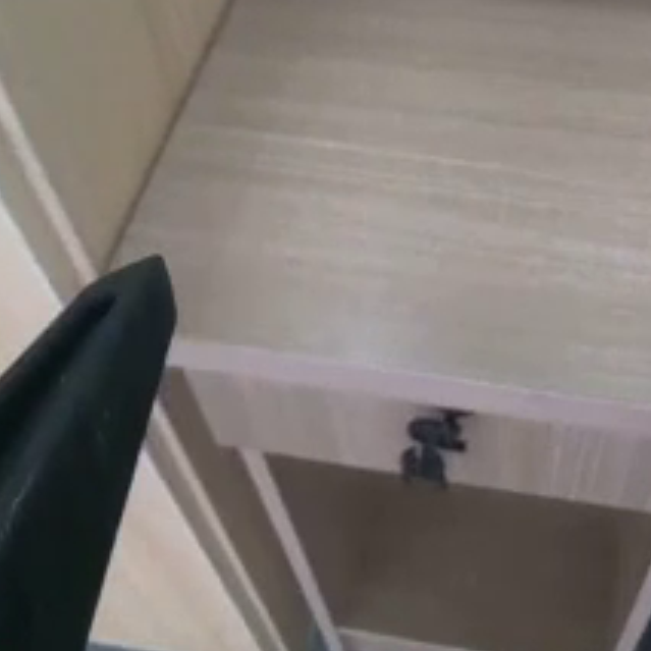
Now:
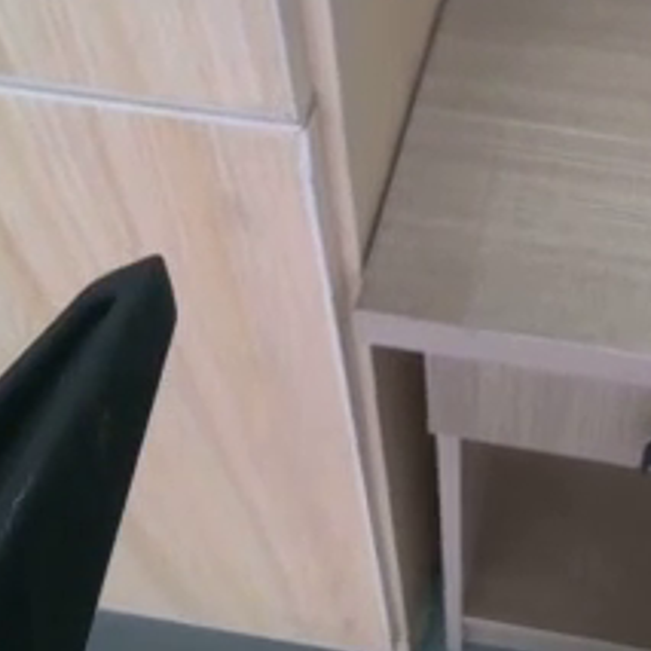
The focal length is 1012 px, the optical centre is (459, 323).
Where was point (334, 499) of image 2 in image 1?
[151, 512]
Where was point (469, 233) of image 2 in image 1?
[210, 247]
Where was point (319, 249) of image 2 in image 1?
[34, 264]
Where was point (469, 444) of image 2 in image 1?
[272, 457]
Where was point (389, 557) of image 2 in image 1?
[234, 570]
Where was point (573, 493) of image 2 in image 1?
[455, 504]
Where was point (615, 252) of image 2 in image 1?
[352, 263]
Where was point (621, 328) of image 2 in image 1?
[346, 338]
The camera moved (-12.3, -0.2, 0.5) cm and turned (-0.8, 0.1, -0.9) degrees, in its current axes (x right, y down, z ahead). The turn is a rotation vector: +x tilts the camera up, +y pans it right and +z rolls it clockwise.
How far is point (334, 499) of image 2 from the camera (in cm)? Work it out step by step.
Match in image 1: (151, 512)
Lens distortion: small
With the camera's turn undone = (151, 512) rotated by (0.8, -0.1, 0.9) degrees = (147, 493)
Shift in x = 147 - 334 = -187 px
Pixels from centre = 147 - 459 = -312 px
Depth = (focal length · move right - pixels from centre · move ahead) / shift = (1012 · (-12.3) - (-312) · 0.5) / (-187) = (-12447.6 - (-156)) / (-187) = -12291.6 / (-187) = 65.7 cm
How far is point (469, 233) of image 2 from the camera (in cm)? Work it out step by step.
Match in image 1: (210, 247)
Lens distortion: small
With the camera's turn undone = (210, 247) rotated by (0.8, -0.1, 0.9) degrees = (209, 229)
Shift in x = 209 - 469 = -260 px
Pixels from centre = 209 - 459 = -250 px
Depth = (focal length · move right - pixels from centre · move ahead) / shift = (1012 · (-12.3) - (-250) · 0.5) / (-260) = (-12447.6 - (-125)) / (-260) = -12322.6 / (-260) = 47.4 cm
